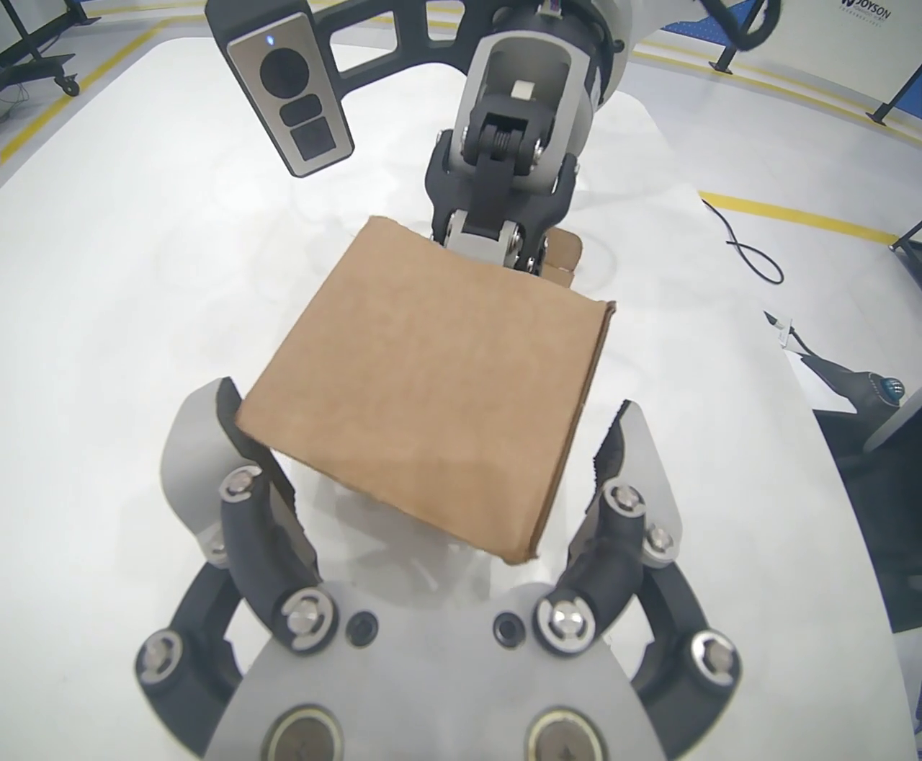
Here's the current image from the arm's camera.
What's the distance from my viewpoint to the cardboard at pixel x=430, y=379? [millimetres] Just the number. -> 97
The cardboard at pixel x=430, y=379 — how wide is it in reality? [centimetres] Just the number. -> 9
